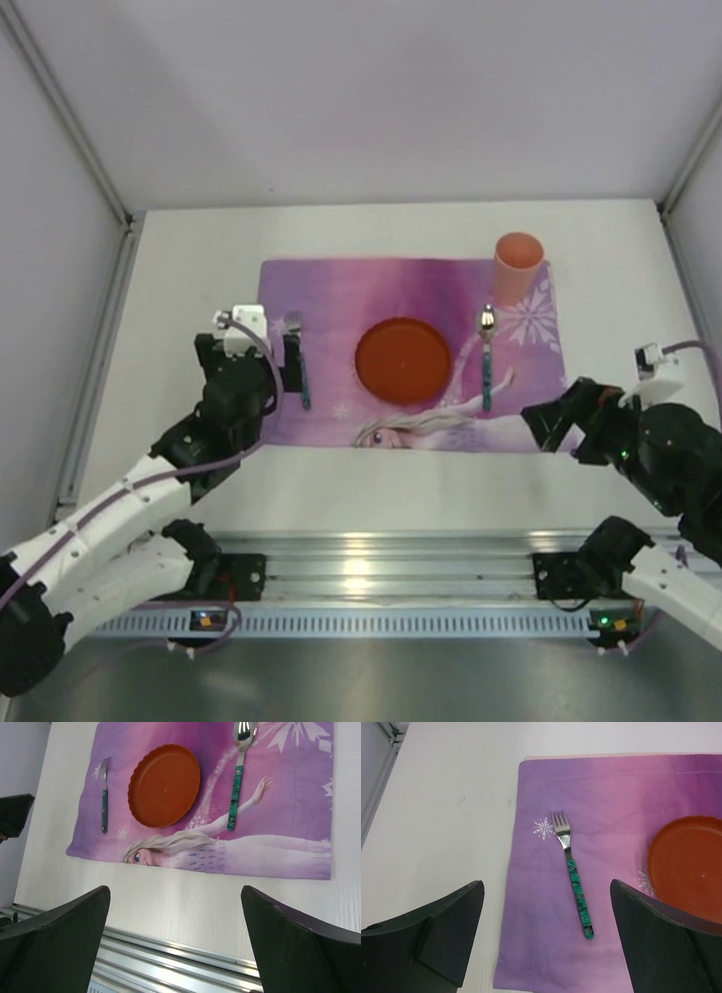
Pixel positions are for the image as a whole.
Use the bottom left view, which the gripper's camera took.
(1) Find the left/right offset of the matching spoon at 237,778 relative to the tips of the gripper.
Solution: 0.103 m right
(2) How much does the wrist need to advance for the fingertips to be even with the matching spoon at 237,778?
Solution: 0.272 m
